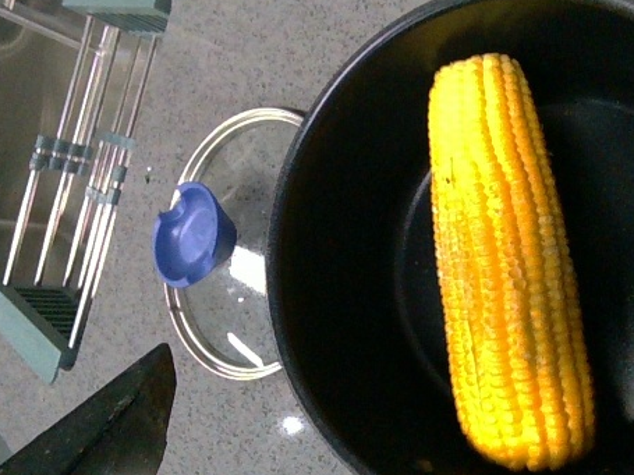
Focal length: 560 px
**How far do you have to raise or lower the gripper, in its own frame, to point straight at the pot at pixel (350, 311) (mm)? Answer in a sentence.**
The gripper should go 86 mm down.

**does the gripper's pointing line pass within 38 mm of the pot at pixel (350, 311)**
no

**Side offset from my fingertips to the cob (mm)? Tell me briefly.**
48 mm to the right or so.

